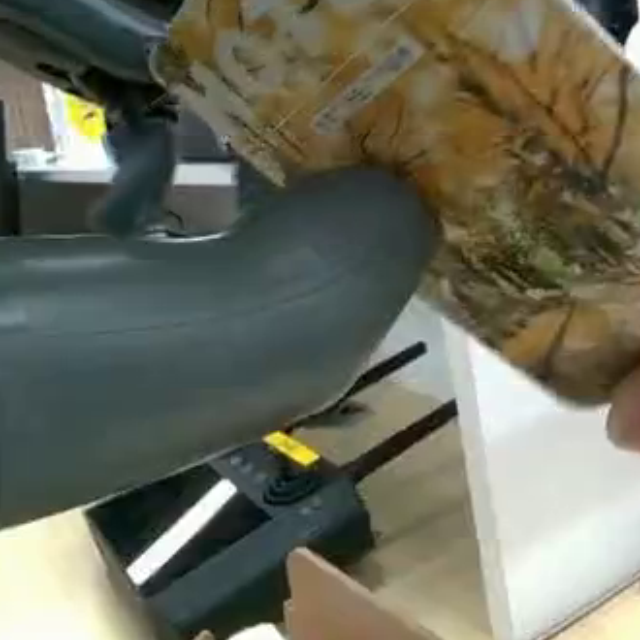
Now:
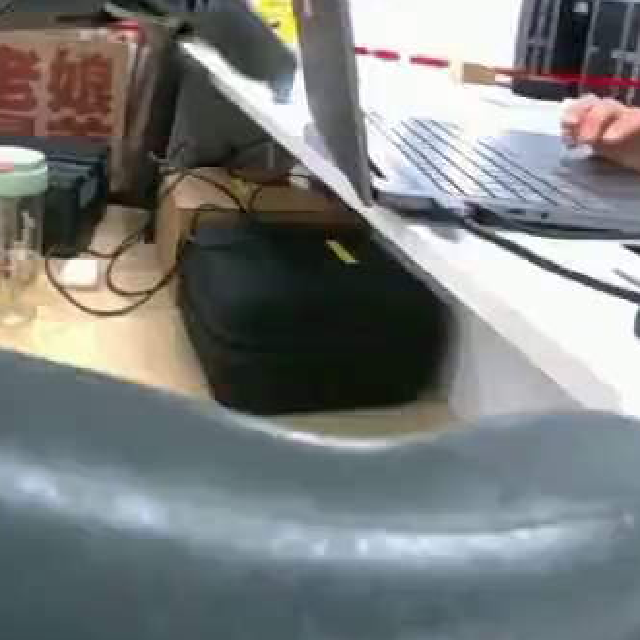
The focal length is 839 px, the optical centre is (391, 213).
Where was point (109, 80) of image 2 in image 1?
out of view
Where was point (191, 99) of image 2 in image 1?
[33, 202]
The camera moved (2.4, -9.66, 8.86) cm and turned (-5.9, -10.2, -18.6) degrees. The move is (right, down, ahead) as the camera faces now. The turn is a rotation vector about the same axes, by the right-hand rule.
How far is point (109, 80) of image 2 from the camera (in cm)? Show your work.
Same point in image 1: out of view, so can't triangulate
Depth by eye: about 117.5 cm
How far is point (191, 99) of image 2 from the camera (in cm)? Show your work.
Same point in image 1: (33, 202)
Lens distortion: small
With the camera's turn undone = (33, 202) rotated by (5.9, 10.2, 18.6) degrees = (227, 34)
Shift in y = 34 - 99 = -65 px
Pixels from centre = 34 - 213 = -179 px
Depth = (focal length * move down - pixels from centre * move ahead) / shift = (839 * (-9.66) - (-179) * 8.86) / (-65) = (-8104.74 - (-1585.94)) / (-65) = -6518.8 / (-65) = 100.3 cm
